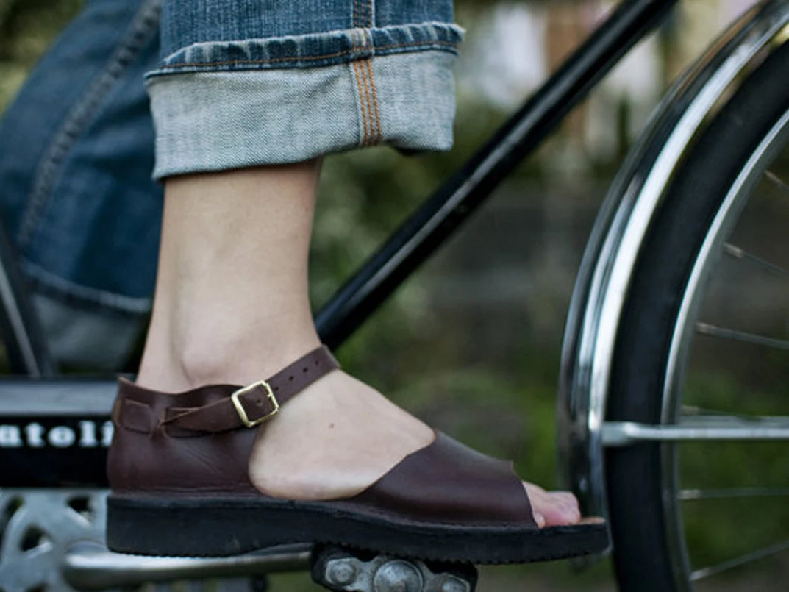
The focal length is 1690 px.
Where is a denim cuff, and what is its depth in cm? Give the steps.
Pixel: (303, 98)
Endpoints: (155, 117), (451, 76)
Size in pixels = sqrt((451 - 155)**2 + (117 - 76)**2) = 299 px
Real size ~ 15.7 cm
Depth = focal length * real size / size in pixels = 1690 * 15.7 / 299 = 88.7 cm
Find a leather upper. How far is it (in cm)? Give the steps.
Pixel: (226, 442)
Endpoints: (115, 423), (524, 493)
Size in pixels = sqrt((524 - 115)**2 + (493 - 423)**2) = 415 px
Real size ~ 22.5 cm
Depth = focal length * real size / size in pixels = 1690 * 22.5 / 415 = 91.6 cm
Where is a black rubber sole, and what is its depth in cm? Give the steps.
Pixel: (326, 526)
Endpoints: (110, 521), (606, 546)
Size in pixels = sqrt((606 - 110)**2 + (546 - 521)**2) = 497 px
Real size ~ 26.7 cm
Depth = focal length * real size / size in pixels = 1690 * 26.7 / 497 = 90.8 cm
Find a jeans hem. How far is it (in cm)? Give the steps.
Pixel: (312, 48)
Endpoints: (146, 76), (461, 35)
Size in pixels = sqrt((461 - 146)**2 + (76 - 35)**2) = 318 px
Real size ~ 16.5 cm
Depth = focal length * real size / size in pixels = 1690 * 16.5 / 318 = 87.7 cm
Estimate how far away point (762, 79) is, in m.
0.95
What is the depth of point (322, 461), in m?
0.91
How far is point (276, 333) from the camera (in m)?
0.92
